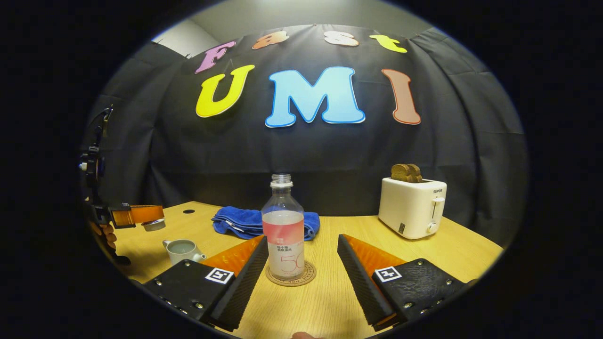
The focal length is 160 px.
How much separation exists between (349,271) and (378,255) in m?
0.027

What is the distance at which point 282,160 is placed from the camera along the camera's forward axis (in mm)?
538

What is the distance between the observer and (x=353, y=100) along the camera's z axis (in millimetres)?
477

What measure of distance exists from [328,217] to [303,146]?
0.300 metres

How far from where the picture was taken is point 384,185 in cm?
43.3

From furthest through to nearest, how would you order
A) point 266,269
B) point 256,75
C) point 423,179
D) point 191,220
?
point 256,75
point 191,220
point 423,179
point 266,269

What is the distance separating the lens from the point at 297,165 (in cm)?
53.0

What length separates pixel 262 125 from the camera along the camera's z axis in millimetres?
545

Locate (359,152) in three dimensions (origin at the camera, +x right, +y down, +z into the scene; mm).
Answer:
(193, -84, 488)

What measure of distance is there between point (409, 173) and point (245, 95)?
70.3cm

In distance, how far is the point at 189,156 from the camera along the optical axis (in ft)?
2.050

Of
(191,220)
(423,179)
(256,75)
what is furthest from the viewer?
(256,75)

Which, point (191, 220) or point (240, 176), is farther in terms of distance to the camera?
point (240, 176)

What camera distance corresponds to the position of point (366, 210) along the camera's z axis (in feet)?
1.630

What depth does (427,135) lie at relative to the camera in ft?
1.423

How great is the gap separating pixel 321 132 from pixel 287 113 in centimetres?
15.1

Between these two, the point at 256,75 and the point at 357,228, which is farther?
the point at 256,75

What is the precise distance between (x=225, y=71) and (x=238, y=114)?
36.2cm

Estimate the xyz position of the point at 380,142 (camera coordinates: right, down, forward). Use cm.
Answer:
(27.5, -12.3, 47.3)

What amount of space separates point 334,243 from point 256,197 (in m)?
0.369

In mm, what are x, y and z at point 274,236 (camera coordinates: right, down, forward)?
(-36, 90, 176)

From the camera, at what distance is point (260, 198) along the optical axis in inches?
22.42

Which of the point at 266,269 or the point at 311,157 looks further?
the point at 311,157
